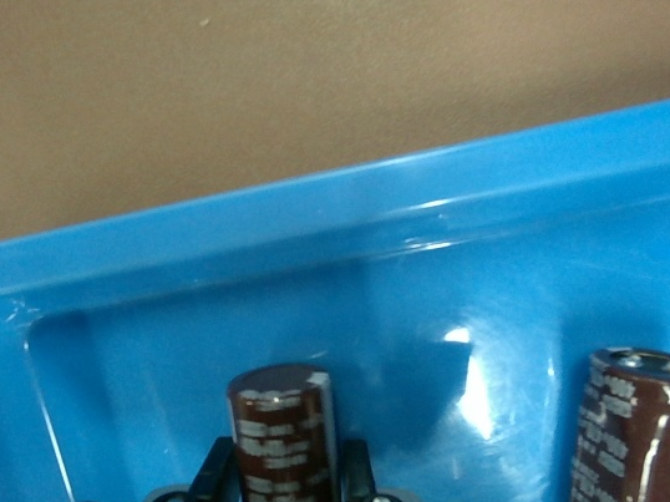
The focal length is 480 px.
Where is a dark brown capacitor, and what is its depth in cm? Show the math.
Position in the image: (280, 404)
Edge pixels: (238, 463), (337, 452)
Size in the image = √((337 − 238)² + (463 − 452)²) = 100 px
Actual size ≈ 2.8 cm
Distance from the camera = focal length × actual size / size in the image = 480 × 2.8 / 100 = 13.4 cm
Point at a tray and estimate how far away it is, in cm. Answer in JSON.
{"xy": [455, 279], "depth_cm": 14.3}
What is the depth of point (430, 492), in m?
0.157
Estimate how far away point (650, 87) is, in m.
0.130
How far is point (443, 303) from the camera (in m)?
0.144
